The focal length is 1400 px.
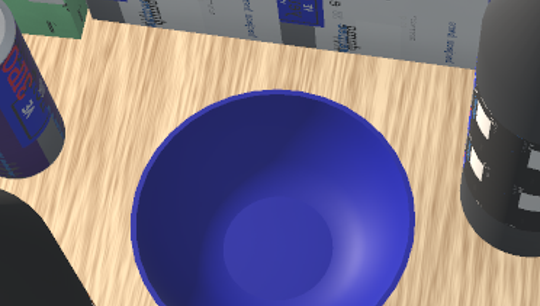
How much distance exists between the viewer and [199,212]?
2.581ft

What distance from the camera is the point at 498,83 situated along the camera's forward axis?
61.5cm

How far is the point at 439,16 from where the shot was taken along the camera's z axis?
77.2 centimetres

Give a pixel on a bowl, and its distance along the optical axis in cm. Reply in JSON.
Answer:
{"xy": [272, 222], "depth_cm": 78.9}

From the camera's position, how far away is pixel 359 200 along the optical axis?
77.9 centimetres

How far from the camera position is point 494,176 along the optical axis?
69.7cm
